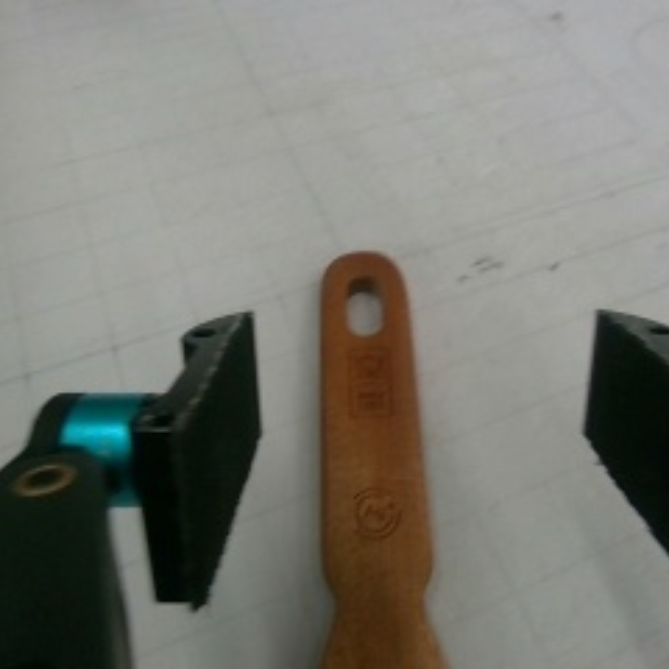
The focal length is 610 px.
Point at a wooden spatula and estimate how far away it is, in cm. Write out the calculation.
Pixel: (377, 536)
Opposite edges: (323, 462), (423, 460)
Apparent span = √((423 - 323)² + (462 - 460)²) = 100 px
True span ≈ 2.3 cm
Depth = focal length × true span / apparent span = 610 × 2.3 / 100 = 14.0 cm
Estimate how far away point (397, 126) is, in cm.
21.9
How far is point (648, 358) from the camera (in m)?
0.08
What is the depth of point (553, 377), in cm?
16.4
